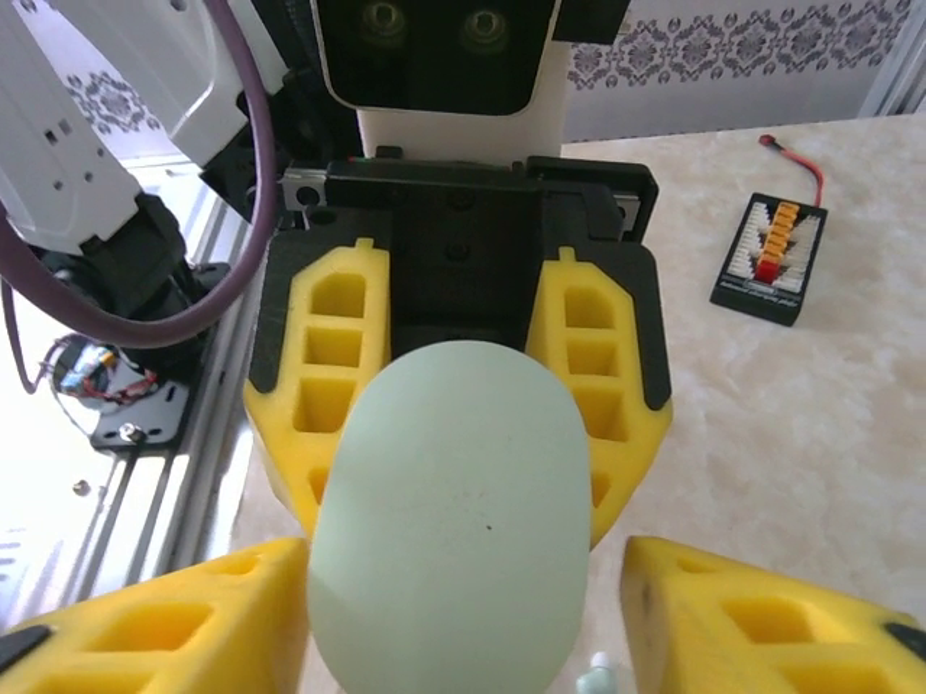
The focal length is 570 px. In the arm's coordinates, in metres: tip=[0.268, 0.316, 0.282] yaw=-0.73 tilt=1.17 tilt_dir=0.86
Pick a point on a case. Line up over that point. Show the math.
Case: pixel (452, 506)
Where the gripper would land: (467, 568)
Gap right in the picture ≈ -0.001 m
Gap up in the picture ≈ 0.001 m
Picture right, in the arm's axes = (cos(yaw), sin(yaw)) = (cos(-0.73), sin(-0.73)) = (0.745, -0.667)
Picture up, in the arm's axes = (-sin(yaw), cos(yaw)) = (0.667, 0.745)
Move = gap right · picture right + gap up · picture up = -0.001 · (0.745, -0.667) + 0.001 · (0.667, 0.745) = (0.000, 0.001) m
New position = tip + move = (0.268, 0.316) + (0.000, 0.001) = (0.268, 0.317) m
Distance to move = √(0.000² + 0.001²) = 0.001 m
Already lined up (within 0.02 m)? 0.001 < 0.02, so yes
